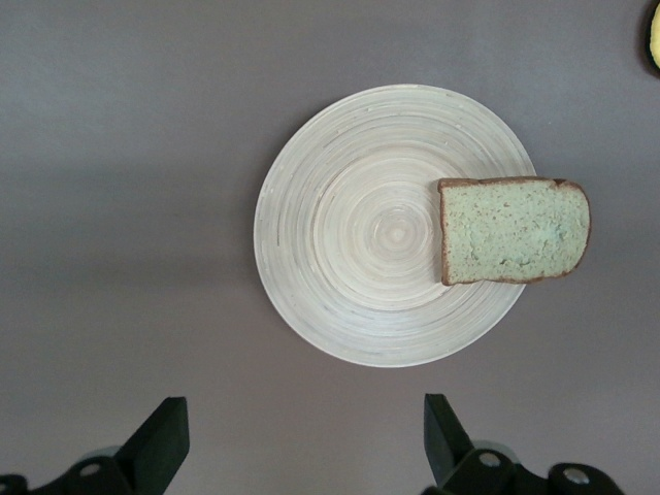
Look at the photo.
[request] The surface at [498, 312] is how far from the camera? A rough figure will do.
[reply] ~45 cm
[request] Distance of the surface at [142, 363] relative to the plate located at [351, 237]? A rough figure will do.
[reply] ~29 cm
